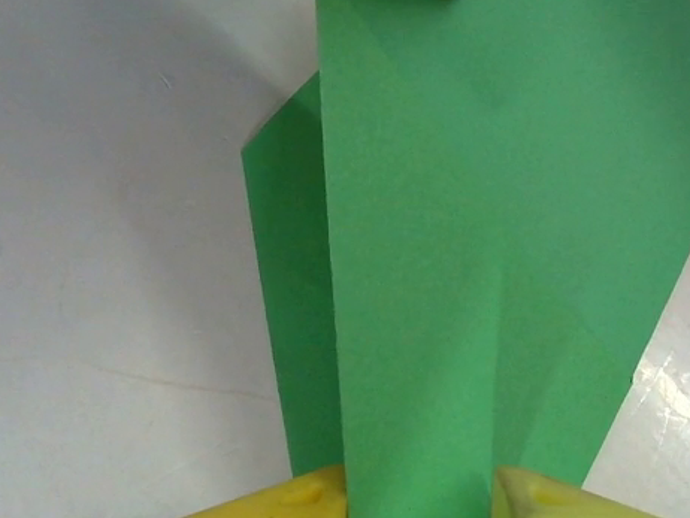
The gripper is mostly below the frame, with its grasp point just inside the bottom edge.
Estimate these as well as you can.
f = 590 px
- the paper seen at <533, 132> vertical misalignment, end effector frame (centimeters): 4.5 up
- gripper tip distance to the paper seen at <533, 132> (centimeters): 7.6
